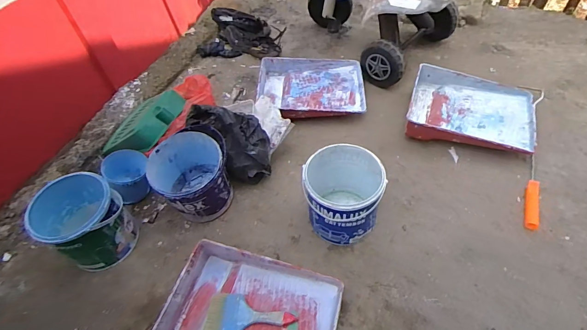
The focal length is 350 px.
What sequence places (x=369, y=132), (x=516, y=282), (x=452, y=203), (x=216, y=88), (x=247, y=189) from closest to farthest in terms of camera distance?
(x=516, y=282) → (x=452, y=203) → (x=247, y=189) → (x=369, y=132) → (x=216, y=88)

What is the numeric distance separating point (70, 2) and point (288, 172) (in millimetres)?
2180

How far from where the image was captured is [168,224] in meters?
1.037

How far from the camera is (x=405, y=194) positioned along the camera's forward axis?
0.994 meters

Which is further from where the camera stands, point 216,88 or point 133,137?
point 216,88

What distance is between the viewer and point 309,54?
1.501 meters

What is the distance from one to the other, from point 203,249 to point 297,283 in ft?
0.846

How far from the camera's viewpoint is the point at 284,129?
41.39 inches

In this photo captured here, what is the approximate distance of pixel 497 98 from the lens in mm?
1148

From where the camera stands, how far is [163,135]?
1065 millimetres

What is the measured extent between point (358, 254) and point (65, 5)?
2.399 meters

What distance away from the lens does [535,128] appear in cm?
103.4

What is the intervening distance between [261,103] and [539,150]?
0.854 m

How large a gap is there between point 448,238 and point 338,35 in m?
1.010

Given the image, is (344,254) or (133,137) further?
(133,137)

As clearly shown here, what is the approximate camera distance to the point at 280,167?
1.102m

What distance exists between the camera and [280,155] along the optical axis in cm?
114.3

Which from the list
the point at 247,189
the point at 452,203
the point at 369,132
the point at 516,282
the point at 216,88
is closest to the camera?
the point at 516,282

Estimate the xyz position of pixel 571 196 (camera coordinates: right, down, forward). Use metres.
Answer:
(0.749, 0.085, 0.933)

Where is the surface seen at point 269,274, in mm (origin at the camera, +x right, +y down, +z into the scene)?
(-60, 271, 855)

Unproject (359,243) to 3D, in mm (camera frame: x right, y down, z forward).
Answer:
(171, 204, 901)

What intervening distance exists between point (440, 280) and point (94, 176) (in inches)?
37.39

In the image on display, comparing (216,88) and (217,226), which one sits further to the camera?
(216,88)
